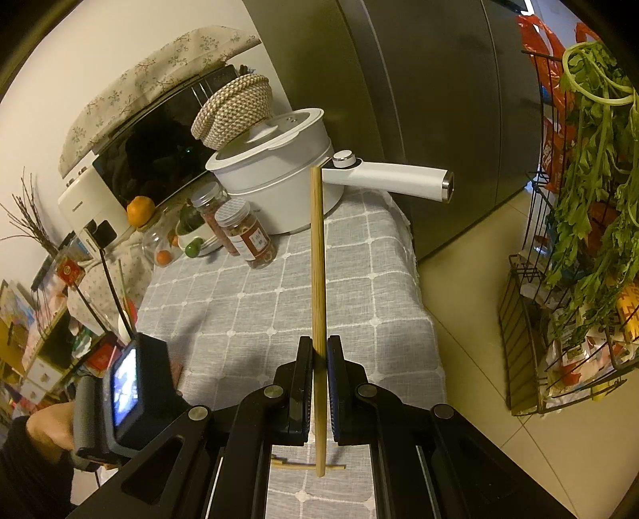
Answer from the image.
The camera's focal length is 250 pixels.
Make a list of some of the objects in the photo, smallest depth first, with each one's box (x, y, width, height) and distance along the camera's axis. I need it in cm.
- woven basket: [191, 73, 81, 77], 30.6 cm
- white electric pot: [206, 108, 247, 126], 33.0 cm
- glass jar: [215, 198, 61, 71], 34.0 cm
- glass jar: [191, 182, 49, 74], 37.1 cm
- green lime: [185, 238, 19, 20], 42.7 cm
- orange fruit: [127, 196, 28, 32], 43.9 cm
- black television: [93, 65, 145, 143], 45.4 cm
- glass jar: [142, 209, 40, 58], 52.7 cm
- orange fruit: [156, 250, 17, 16], 53.9 cm

